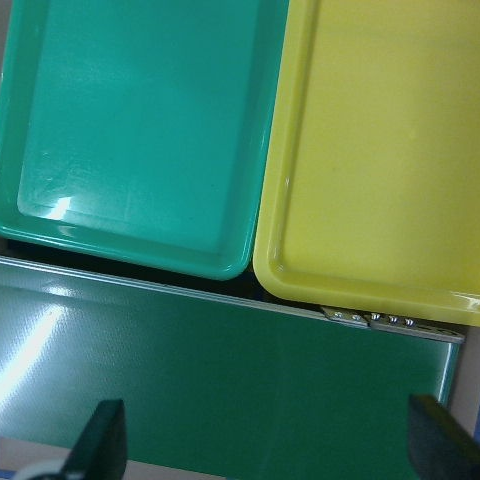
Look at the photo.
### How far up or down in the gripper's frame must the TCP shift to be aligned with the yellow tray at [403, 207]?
up 57 millimeters

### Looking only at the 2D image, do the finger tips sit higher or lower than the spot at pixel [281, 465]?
higher

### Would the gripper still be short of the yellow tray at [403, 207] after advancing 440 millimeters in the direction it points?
nope

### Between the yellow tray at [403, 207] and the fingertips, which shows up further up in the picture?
the yellow tray at [403, 207]

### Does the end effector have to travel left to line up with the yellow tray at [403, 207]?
nope

